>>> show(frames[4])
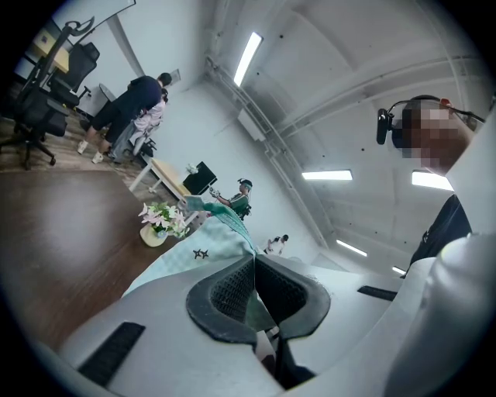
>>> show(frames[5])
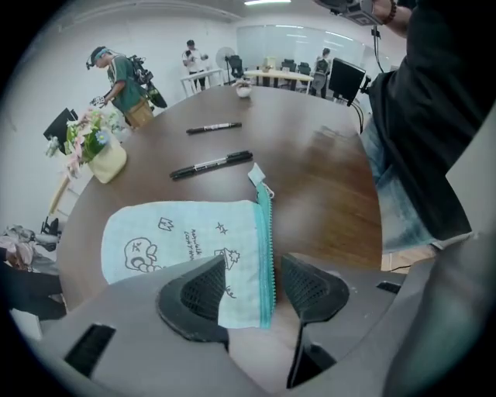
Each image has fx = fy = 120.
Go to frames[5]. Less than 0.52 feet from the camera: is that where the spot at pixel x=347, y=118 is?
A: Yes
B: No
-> B
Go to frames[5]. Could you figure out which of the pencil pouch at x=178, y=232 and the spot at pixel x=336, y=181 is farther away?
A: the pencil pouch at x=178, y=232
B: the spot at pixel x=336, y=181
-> B
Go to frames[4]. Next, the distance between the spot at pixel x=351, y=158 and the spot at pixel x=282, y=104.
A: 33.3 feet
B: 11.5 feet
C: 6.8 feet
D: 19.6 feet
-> C
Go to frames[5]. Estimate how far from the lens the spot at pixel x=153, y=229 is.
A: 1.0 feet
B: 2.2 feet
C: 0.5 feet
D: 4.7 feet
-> C
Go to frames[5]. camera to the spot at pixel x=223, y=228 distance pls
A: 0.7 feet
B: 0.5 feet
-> B
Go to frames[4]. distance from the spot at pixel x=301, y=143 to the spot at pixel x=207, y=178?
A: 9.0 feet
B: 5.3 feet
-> A
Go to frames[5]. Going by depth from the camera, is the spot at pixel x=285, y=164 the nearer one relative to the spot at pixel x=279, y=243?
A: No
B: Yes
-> A
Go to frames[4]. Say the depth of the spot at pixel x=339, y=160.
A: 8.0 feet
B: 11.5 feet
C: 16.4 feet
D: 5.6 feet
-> A
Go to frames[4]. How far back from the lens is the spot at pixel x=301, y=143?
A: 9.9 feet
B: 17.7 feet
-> A
